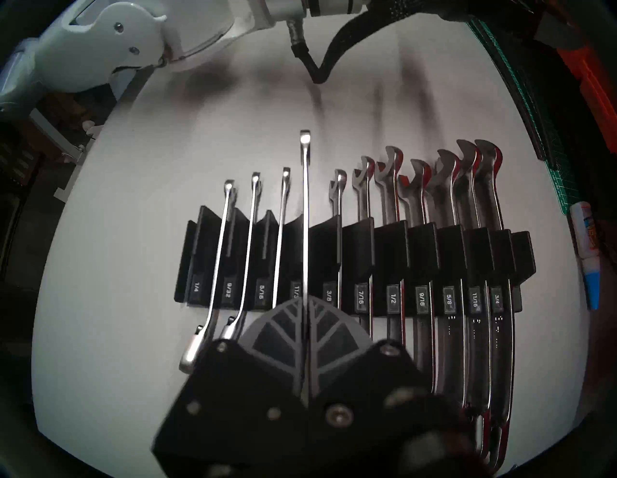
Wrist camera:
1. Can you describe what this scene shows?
A set of metal wrenches stands in a labelled holder on a pale work surface, with a gripper reaching in from the bottom of the view. Part of a robot arm is visible at the top left, and a small glue-like tube lies near the right edge.
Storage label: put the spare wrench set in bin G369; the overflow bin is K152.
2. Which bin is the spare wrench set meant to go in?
The spare wrench set goes in bin G369.
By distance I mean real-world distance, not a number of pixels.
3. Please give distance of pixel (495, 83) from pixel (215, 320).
Approximately 39.5 cm.
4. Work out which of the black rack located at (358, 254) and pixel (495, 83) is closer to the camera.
That would be the black rack located at (358, 254).
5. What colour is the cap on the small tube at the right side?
Blue.
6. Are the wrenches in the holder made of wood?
No, they are shiny metal.
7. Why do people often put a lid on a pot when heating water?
A lid traps heat and steam, so the water boils faster.
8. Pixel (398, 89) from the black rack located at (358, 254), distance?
I get 18.8 cm.
